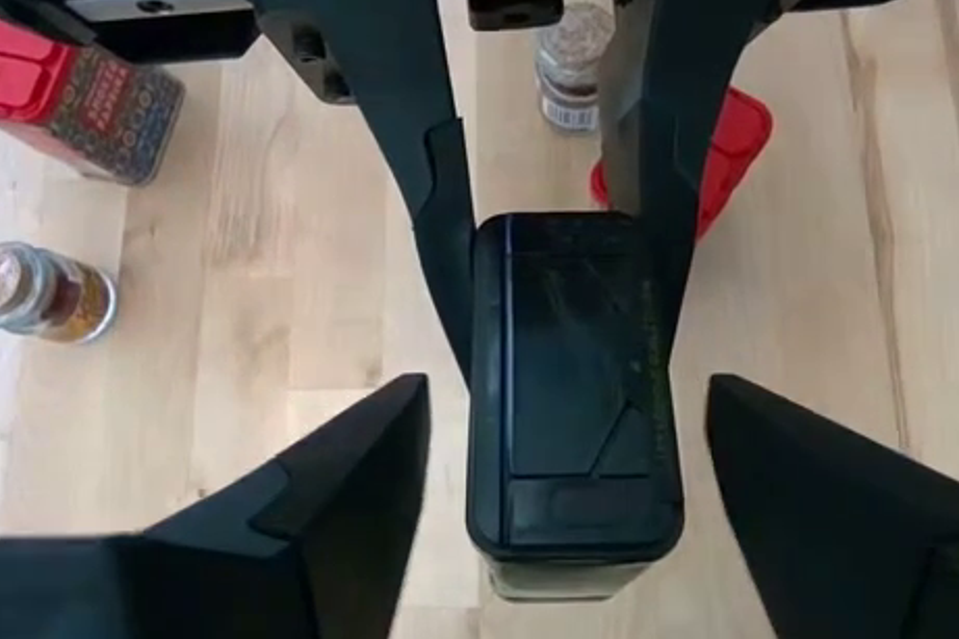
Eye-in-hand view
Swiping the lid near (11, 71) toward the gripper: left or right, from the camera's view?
right

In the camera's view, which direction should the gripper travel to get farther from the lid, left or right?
right

